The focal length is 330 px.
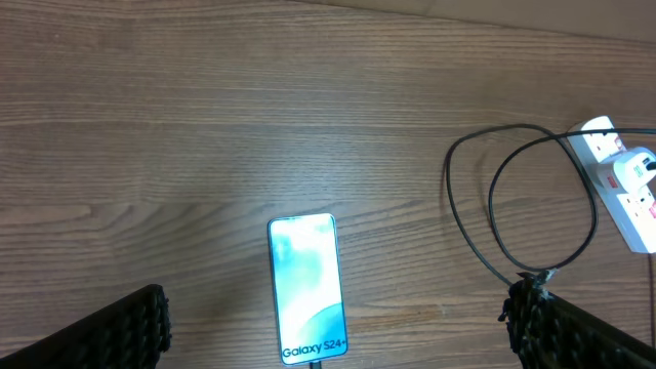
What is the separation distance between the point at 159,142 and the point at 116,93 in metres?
0.070

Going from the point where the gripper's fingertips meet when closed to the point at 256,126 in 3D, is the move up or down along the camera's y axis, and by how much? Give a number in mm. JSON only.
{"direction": "up", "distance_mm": 102}

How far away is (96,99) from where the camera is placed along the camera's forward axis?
352 millimetres

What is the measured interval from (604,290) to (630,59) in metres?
0.373

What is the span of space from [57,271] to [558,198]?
61.4 centimetres

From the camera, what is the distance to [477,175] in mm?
445

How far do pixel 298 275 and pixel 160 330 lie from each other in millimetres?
287

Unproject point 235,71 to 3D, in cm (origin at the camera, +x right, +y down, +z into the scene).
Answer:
(-11.0, -13.4, 39.0)

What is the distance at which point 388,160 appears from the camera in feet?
1.374

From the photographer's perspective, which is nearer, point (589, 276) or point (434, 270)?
point (434, 270)

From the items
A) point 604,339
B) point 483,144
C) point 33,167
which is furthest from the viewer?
point 483,144

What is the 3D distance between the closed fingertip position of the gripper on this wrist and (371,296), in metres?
0.317

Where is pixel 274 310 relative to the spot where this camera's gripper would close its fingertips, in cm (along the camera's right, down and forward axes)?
(-5.9, 10.4, 27.1)

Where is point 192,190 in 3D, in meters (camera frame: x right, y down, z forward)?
(-0.149, 0.005, 0.363)

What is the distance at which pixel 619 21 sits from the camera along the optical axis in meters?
0.493

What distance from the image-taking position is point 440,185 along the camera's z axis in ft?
1.413

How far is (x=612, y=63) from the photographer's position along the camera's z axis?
526 mm

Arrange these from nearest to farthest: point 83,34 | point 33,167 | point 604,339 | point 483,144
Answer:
point 604,339
point 33,167
point 83,34
point 483,144

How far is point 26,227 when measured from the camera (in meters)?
0.324

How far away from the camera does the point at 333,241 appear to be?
1.248ft

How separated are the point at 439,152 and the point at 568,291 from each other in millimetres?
266

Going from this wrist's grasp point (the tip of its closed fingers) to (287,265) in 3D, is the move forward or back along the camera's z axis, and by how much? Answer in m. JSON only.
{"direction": "forward", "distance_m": 0.271}

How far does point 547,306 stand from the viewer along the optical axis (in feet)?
0.266

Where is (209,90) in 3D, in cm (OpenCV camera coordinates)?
(-13.7, -10.8, 38.0)

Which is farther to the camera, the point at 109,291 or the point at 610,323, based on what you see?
the point at 610,323

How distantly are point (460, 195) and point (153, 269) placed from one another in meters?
0.374

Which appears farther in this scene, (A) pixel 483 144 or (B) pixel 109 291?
(A) pixel 483 144
